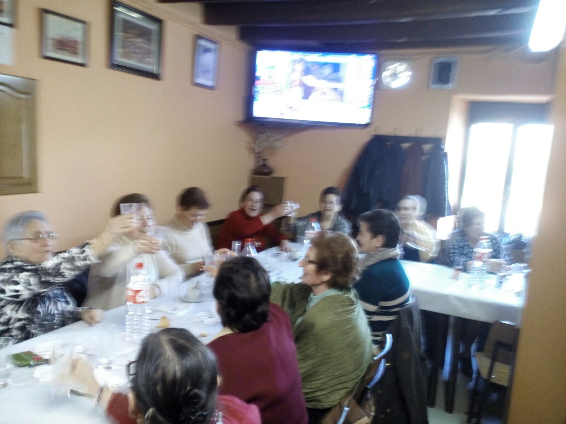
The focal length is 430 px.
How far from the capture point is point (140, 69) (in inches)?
130

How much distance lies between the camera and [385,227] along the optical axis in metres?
2.39

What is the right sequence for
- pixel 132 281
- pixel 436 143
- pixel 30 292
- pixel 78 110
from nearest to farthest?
pixel 30 292 → pixel 132 281 → pixel 78 110 → pixel 436 143

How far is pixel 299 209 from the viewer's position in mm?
5191

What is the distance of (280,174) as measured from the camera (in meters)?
5.25

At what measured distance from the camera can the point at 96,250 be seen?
167cm

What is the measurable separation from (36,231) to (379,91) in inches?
156

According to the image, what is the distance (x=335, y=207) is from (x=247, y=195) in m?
0.81

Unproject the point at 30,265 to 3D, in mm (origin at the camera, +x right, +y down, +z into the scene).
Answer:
(-947, 202, 1613)

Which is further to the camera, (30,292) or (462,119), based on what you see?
(462,119)

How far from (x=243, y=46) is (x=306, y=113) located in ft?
3.35

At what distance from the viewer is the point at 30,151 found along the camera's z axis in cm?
258

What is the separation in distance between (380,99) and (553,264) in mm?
3409

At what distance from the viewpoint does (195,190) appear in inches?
116

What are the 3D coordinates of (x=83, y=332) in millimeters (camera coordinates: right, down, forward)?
(-796, 480, 1713)

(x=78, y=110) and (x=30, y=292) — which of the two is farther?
(x=78, y=110)

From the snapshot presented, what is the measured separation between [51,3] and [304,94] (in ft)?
8.22

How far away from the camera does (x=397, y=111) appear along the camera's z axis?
4.70m

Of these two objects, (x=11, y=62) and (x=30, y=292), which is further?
(x=11, y=62)

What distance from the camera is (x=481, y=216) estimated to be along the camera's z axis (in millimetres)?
3336

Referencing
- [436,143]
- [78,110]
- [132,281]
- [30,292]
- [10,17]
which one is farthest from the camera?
[436,143]

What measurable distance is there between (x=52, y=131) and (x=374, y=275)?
7.07 feet

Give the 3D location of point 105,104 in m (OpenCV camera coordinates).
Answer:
(-1.27, -0.76, 3.06)
